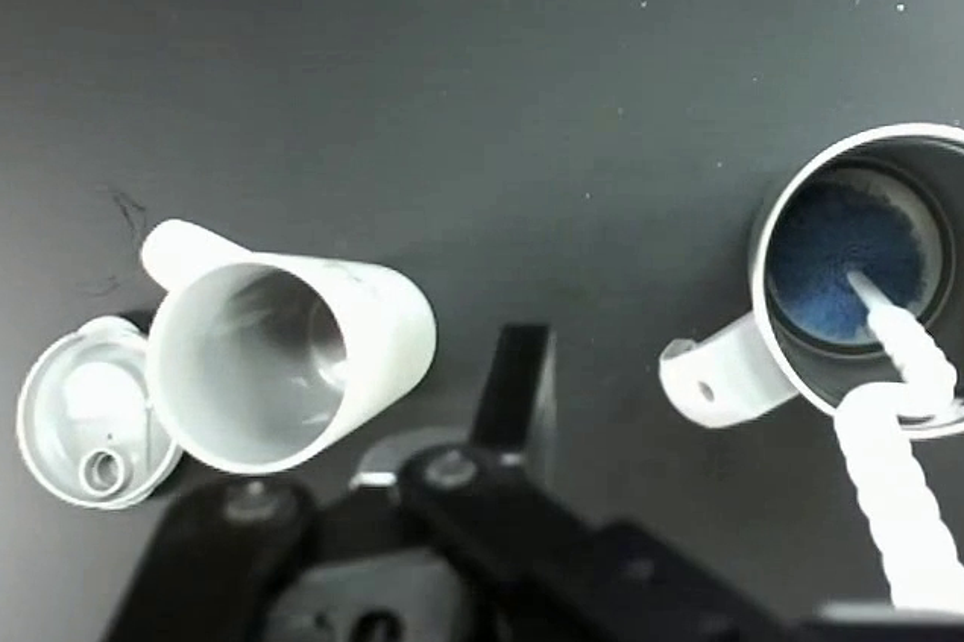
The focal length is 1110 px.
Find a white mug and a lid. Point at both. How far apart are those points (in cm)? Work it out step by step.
White mug: pixel (287, 334), depth ≈ 53.4 cm
Lid: pixel (99, 448), depth ≈ 55.5 cm
Difference across the image ≈ 11.6 cm
Depth difference = 55.5 − 53.4 = 2.1 cm
Distance = √(difference across the image² + depth difference²) = √(11.6² + 2.1²) = 11.8 cm
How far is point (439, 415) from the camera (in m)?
0.552
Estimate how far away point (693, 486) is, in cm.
54.0
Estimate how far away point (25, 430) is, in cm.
55.4
